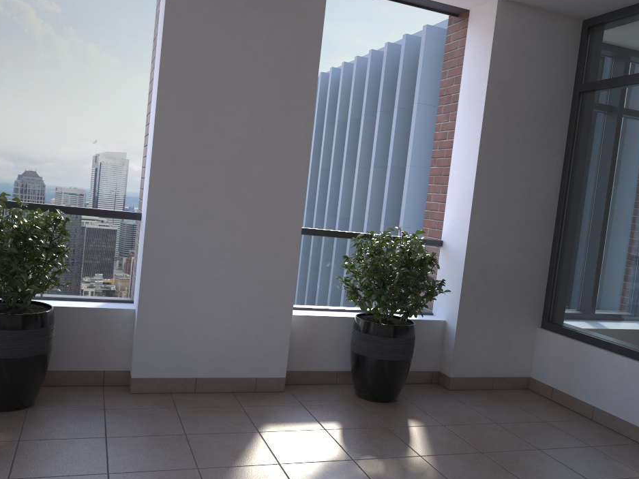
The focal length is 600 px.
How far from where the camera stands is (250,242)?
3.90m

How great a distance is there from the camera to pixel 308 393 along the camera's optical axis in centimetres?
411

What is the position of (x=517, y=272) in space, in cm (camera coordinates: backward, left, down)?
(-467, -153, 26)

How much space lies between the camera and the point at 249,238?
389cm

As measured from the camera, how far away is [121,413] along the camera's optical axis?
11.1 ft

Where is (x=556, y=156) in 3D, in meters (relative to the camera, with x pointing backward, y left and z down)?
(-4.68, -1.83, -0.64)

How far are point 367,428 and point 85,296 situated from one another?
6.48 feet

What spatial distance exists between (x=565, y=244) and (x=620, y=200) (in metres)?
0.58

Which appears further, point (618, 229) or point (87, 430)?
point (618, 229)

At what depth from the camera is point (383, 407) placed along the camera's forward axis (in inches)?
157

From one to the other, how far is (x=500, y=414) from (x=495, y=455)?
2.50 feet

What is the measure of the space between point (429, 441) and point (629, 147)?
245 centimetres

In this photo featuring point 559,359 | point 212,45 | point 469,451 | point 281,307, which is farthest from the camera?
point 559,359

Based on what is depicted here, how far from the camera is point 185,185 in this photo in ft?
12.2

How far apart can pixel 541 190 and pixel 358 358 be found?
1.96 m

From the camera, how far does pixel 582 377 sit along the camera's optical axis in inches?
170

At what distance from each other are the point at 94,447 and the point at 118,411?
493 mm

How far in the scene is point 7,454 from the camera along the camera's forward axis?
276cm

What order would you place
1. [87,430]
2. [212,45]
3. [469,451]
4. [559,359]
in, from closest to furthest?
1. [87,430]
2. [469,451]
3. [212,45]
4. [559,359]

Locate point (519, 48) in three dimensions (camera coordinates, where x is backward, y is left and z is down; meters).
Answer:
(-4.47, -1.47, -1.41)

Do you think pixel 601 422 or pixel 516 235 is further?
pixel 516 235

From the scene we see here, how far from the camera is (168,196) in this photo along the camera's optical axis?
369cm

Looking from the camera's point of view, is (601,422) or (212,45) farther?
(601,422)
